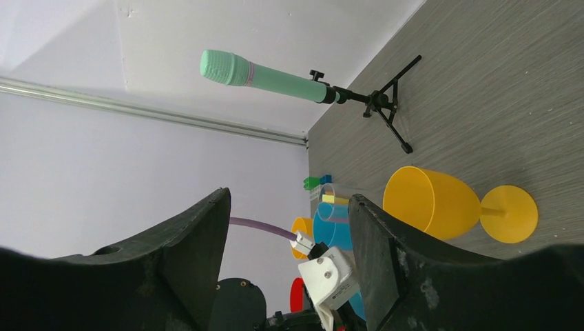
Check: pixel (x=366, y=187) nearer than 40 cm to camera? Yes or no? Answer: No.
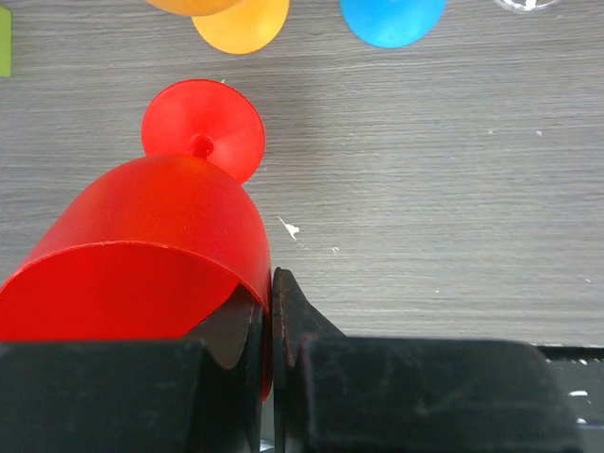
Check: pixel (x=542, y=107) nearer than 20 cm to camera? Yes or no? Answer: No.
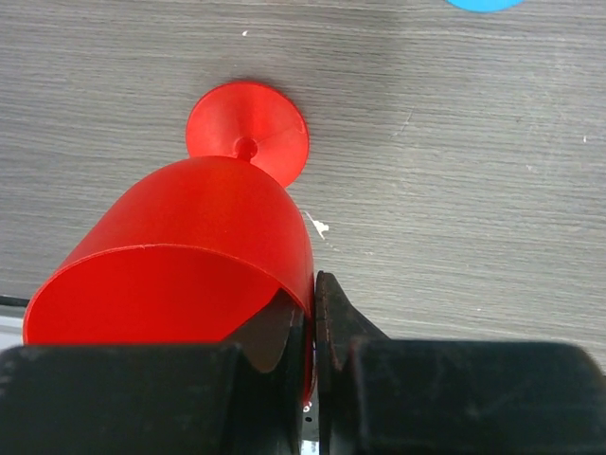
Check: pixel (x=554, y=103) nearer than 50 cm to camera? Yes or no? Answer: Yes.
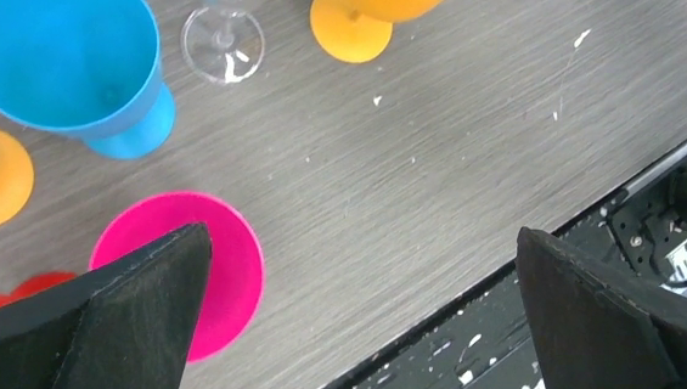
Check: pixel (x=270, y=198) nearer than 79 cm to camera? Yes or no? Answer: Yes.
